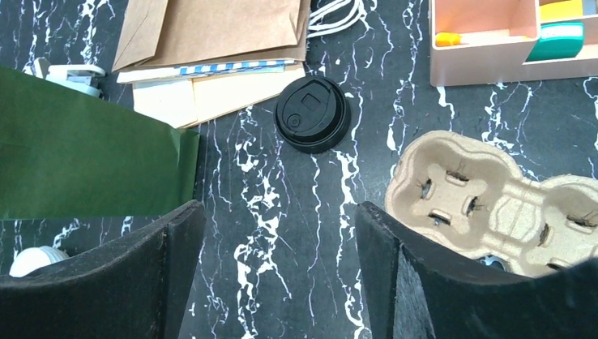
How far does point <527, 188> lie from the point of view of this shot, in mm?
299 mm

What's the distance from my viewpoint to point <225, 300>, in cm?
43.3 cm

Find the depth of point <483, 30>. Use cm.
38.5 cm

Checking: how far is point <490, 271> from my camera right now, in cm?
7.4 cm

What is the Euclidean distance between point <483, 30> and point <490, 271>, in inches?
15.4 in

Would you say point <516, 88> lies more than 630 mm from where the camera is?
nope

